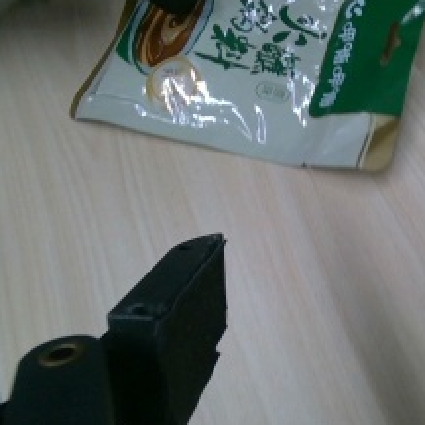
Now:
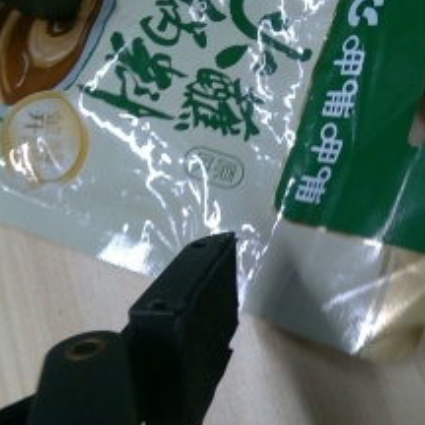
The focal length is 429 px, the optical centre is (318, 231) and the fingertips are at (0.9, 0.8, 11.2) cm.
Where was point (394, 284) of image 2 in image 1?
[375, 132]
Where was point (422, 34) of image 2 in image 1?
[385, 14]
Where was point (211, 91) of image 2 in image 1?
[270, 54]
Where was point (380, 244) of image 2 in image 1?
[367, 114]
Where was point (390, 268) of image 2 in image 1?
[373, 125]
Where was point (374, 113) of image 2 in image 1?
[362, 57]
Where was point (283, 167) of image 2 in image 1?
[313, 91]
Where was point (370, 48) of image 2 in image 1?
[358, 26]
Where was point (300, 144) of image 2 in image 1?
[321, 79]
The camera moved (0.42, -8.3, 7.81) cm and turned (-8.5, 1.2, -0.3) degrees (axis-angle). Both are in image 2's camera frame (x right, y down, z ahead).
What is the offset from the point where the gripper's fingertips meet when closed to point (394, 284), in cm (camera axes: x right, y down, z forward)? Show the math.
Same point in image 1: (375, 132)
Lens distortion: small
Without the rotation = (375, 132) rotated by (8.5, -1.2, 0.3) degrees = (369, 63)
Disparity in y = 63 - 284 = -221 px
Pixels from centre = 63 - 231 = -168 px
Depth = (focal length * move down - pixels from centre * move ahead) / disparity = (429 * (-8.3) - (-168) * 7.81) / (-221) = (-3560.7 - (-1312.08)) / (-221) = -2248.62 / (-221) = 10.2 cm
Right of the camera = (x - centre x) * depth / focal length = (394 - 318) * 10.2 / 429 = 1.8 cm
Down from the camera = (y - centre y) * depth / focal length = (284 - 231) * 10.2 / 429 = 1.3 cm
From the fingertips = (right, down, depth) - fingertips = (1.8, 1.3, 10.2) - (0.9, 0.8, 11.2) = (0.9, 0.5, -1.0) cm
Would the fingertips close on that exact spot? yes
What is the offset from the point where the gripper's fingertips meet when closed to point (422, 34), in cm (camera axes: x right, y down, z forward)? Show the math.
Same point in image 1: (385, 14)
Lens distortion: small
Without the rotation = (385, 14) rotated by (8.5, -1.2, 0.3) degrees = (383, -72)
Disparity in y = -72 - 34 = -106 px
Pixels from centre = -72 - 231 = -303 px
Depth = (focal length * move down - pixels from centre * move ahead) / disparity = (429 * (-8.3) - (-303) * 7.81) / (-106) = (-3560.7 - (-2366.43)) / (-106) = -1194.27 / (-106) = 11.3 cm
Right of the camera = (x - centre x) * depth / focal length = (422 - 318) * 11.3 / 429 = 2.7 cm
Down from the camera = (y - centre y) * depth / focal length = (34 - 231) * 11.3 / 429 = -5.2 cm
From the fingertips = (right, down, depth) - fingertips = (2.7, -5.2, 11.3) - (0.9, 0.8, 11.2) = (1.8, -6.0, 0.1) cm
Would the fingertips close on that exact spot? no
